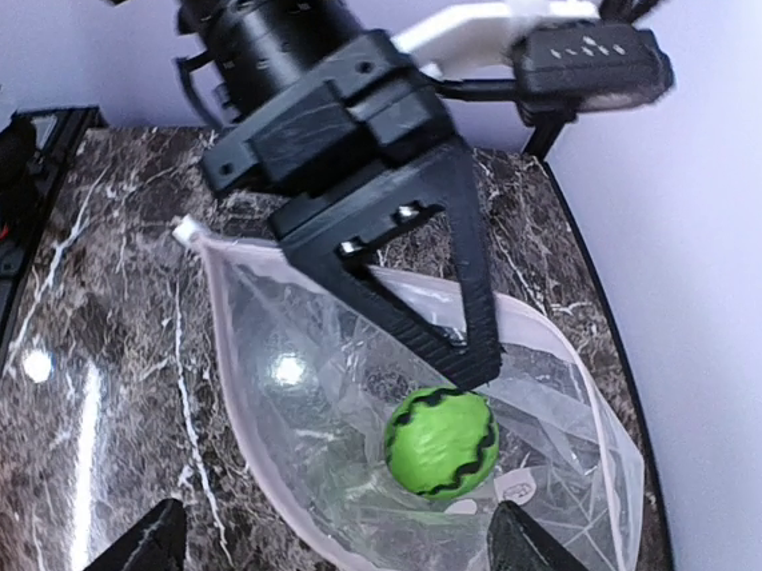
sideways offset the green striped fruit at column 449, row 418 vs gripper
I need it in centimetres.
3.9 centimetres right, approximately.

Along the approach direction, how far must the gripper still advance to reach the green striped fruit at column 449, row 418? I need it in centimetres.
6.0 centimetres more.

